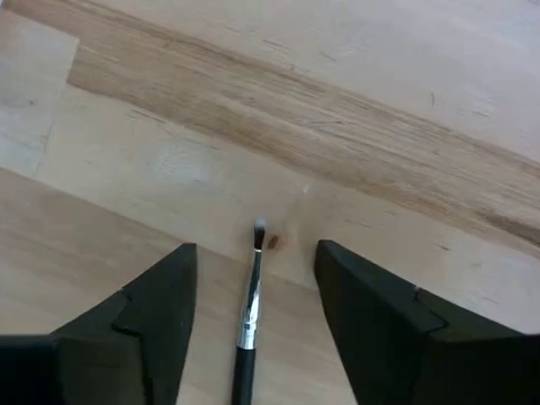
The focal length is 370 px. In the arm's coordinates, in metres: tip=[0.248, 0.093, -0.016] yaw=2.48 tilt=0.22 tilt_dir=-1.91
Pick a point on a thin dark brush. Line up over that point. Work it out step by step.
Thin dark brush: pixel (250, 303)
Going straight down, the gripper lands at: (264, 257)
Offset right in the picture ≈ -0.004 m
Offset up in the picture ≈ -0.014 m
Picture right, in the arm's axes = (cos(yaw), sin(yaw)) = (cos(2.48), sin(2.48)) = (-0.789, 0.614)
Picture up, in the arm's axes = (-sin(yaw), cos(yaw)) = (-0.614, -0.789)
Move = offset right × picture right + offset up × picture up = -0.004 × (-0.789, 0.614) + (-0.014) × (-0.614, -0.789) = (0.012, 0.009) m
Target = tip + move = (0.248, 0.093) + (0.012, 0.009) = (0.260, 0.102) m
Distance to move = √(0.012² + 0.009²) = 0.015 m
Lined up to begin with (within 0.02 m)? 0.015 < 0.02, so yes
